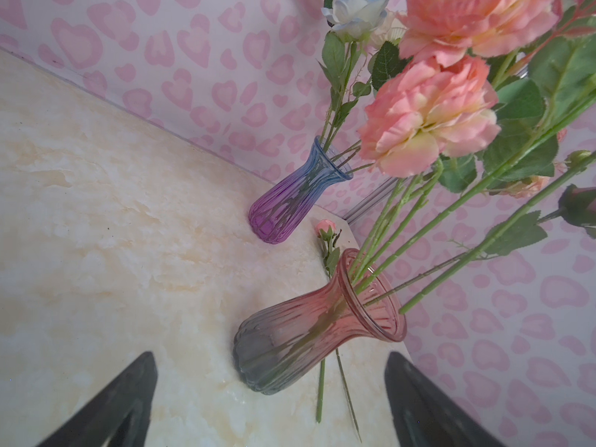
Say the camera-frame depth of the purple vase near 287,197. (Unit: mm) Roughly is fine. ~509 millimetres
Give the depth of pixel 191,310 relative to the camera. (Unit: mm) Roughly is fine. ~341 millimetres
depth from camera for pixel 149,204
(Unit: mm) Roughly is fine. ~387 millimetres
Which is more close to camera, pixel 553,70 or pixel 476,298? pixel 553,70
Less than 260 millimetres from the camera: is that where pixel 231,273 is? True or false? false
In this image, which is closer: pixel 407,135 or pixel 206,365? pixel 407,135
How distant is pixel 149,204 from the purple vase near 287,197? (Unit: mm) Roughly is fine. ~253 millimetres
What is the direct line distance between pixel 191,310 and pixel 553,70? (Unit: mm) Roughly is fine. ~409 millimetres
